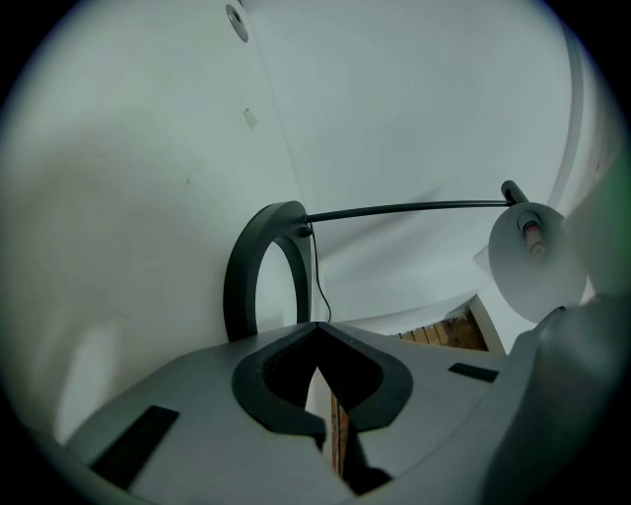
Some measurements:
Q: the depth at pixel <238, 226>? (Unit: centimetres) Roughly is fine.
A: 12 cm.
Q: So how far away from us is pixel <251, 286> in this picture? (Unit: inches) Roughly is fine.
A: 4 in.
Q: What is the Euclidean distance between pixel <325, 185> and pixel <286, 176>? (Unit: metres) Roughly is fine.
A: 0.10 m.
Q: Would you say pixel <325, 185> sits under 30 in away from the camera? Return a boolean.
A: True
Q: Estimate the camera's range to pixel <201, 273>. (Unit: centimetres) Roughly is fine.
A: 7 cm.
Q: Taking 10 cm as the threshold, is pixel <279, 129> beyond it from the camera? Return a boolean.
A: True
